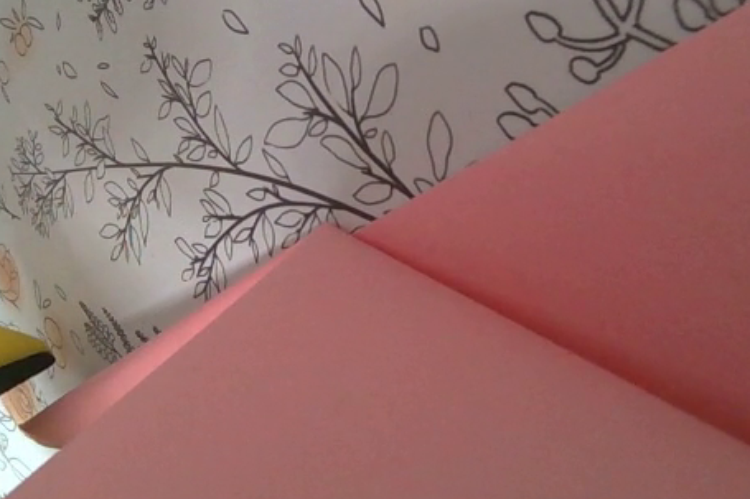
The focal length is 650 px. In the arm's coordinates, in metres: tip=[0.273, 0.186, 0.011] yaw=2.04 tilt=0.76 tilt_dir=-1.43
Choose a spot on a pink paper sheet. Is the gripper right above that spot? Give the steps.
Pink paper sheet: pixel (295, 460)
Spot straight below the gripper: (333, 391)
Gap right in the picture ≈ 0.022 m (measured in the arm's xy plane; from this camera angle, the point appears left of the landing spot)
Gap up in the picture ≈ 0.016 m (measured in the arm's xy plane; from this camera angle, the point appears below the landing spot)
Picture right, in the arm's axes = (cos(yaw), sin(yaw)) = (cos(2.04), sin(2.04)) = (-0.452, 0.892)
Picture up, in the arm's axes = (-sin(yaw), cos(yaw)) = (-0.892, -0.452)
Move = gap right · picture right + gap up · picture up = 0.022 · (-0.452, 0.892) + 0.016 · (-0.892, -0.452) = (-0.024, 0.012) m
Goal = tip + move = (0.273, 0.186) + (-0.024, 0.012) = (0.249, 0.198) m
Length of the move = √((-0.024)² + 0.012²) = 0.027 m
Lined up (within 0.02 m)? 0.027 ≥ 0.02, so no
